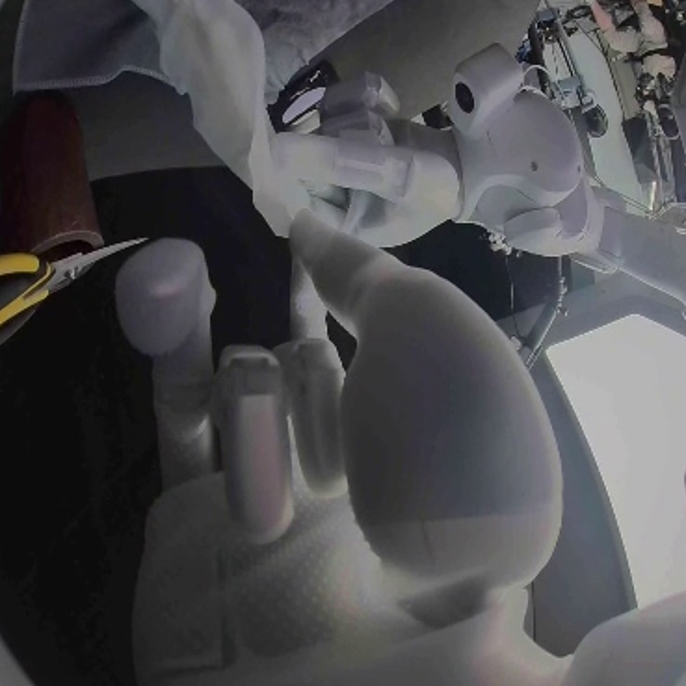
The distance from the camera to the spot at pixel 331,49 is 0.226 metres.
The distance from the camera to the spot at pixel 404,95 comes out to 0.414 metres.
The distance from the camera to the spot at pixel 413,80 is 0.365 metres.
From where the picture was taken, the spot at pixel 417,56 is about 0.292 metres away.
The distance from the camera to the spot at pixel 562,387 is 1.290 metres.
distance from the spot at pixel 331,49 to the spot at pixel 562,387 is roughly 1.909 metres
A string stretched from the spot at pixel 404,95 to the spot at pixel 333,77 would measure 0.227 metres.
